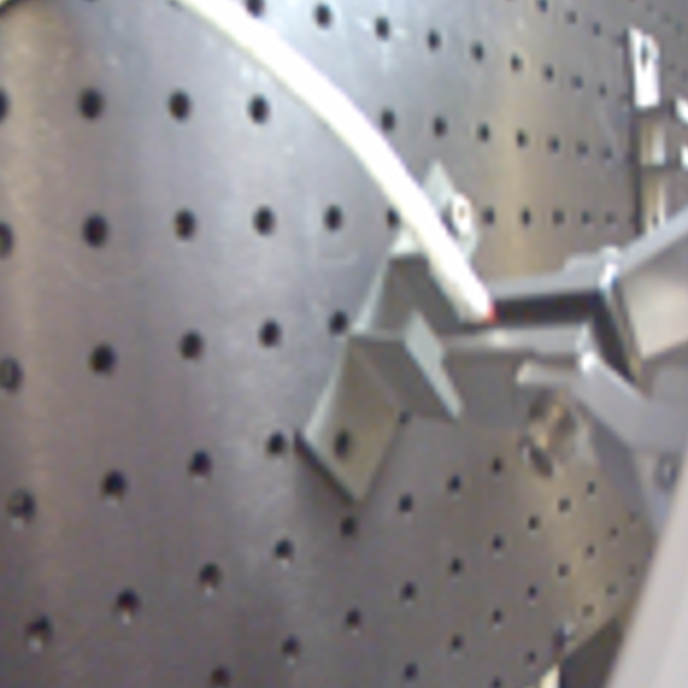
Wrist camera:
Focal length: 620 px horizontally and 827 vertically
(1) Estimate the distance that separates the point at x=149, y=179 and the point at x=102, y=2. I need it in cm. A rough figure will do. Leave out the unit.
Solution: 4
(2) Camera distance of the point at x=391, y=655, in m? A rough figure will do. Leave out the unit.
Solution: 0.21
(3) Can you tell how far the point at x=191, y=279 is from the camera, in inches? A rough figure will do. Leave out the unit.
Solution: 6
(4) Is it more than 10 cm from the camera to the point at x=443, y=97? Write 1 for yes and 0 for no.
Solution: 1
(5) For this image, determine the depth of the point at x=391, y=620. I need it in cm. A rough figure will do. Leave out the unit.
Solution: 21
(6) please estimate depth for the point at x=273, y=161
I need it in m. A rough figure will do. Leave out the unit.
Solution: 0.18
